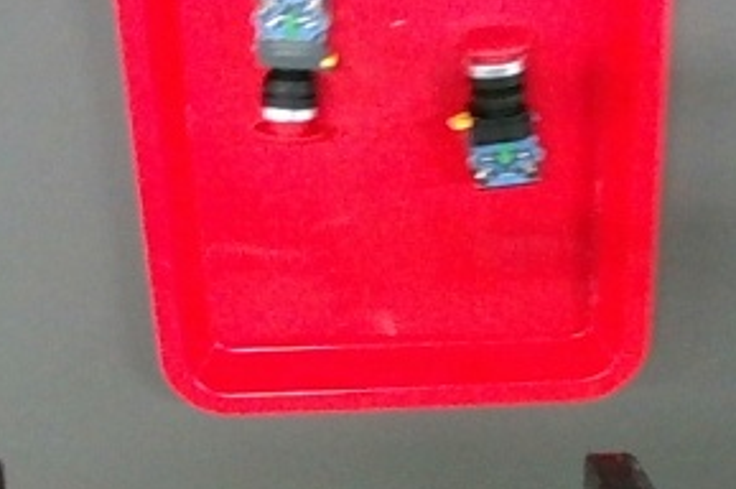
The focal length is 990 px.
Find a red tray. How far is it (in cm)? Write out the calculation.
Pixel: (334, 271)
Endpoints: (128, 93), (665, 77)
Span in the image = √((665 − 128)² + (93 − 77)²) = 537 px
True span ≈ 26.9 cm
Depth = focal length × true span / span in the image = 990 × 26.9 / 537 = 49.6 cm
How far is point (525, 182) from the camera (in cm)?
50.4
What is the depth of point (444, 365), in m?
0.556
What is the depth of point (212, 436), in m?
0.583
